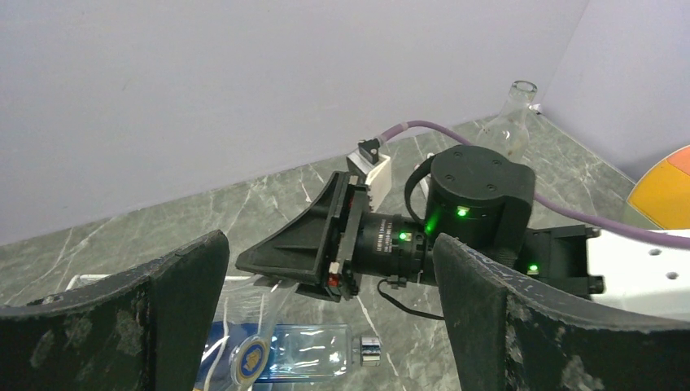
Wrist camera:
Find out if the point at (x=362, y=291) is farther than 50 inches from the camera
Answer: no
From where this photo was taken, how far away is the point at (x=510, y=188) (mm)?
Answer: 225 millimetres
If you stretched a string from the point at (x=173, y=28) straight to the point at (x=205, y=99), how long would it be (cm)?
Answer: 10.8 centimetres
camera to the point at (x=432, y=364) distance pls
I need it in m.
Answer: 0.443 metres
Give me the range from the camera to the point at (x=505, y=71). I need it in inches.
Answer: 29.8 inches
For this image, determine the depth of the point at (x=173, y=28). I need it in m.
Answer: 0.463 metres
